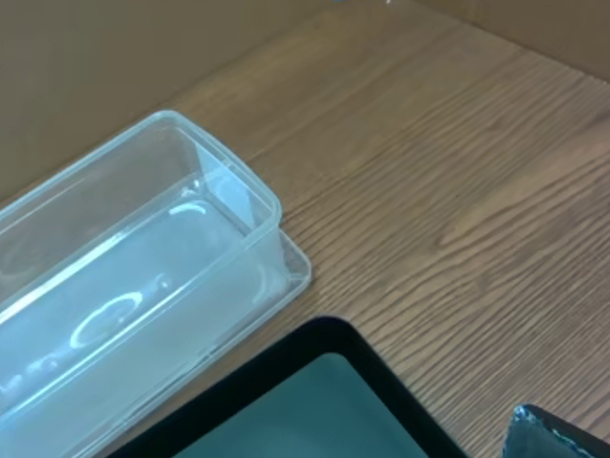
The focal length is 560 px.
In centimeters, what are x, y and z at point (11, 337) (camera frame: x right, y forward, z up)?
(-27.5, 49.4, -10.2)

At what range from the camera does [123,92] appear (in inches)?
25.72

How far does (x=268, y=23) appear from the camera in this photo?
0.733 m

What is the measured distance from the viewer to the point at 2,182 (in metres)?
0.615

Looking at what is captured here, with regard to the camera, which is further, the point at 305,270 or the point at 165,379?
the point at 305,270

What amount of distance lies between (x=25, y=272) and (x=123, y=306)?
4.15 inches

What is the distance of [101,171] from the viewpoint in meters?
0.495

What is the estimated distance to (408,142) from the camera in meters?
0.587

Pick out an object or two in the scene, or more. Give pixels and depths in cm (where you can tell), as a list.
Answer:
- black tray [287, 455]: 40.2 cm
- wooden table [548, 215]: 50.7 cm
- clear tub [82, 299]

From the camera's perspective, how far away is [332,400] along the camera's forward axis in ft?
1.392

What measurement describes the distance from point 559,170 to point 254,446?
0.361 metres

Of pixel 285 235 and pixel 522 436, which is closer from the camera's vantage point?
pixel 522 436

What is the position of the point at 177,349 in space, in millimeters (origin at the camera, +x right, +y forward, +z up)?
(-103, 440, -97)

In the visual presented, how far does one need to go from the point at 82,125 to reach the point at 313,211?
1.008ft

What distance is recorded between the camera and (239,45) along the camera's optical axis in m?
0.726

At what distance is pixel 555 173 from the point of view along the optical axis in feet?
1.757

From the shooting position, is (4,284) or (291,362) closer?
(291,362)

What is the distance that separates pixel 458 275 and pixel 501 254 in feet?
0.133
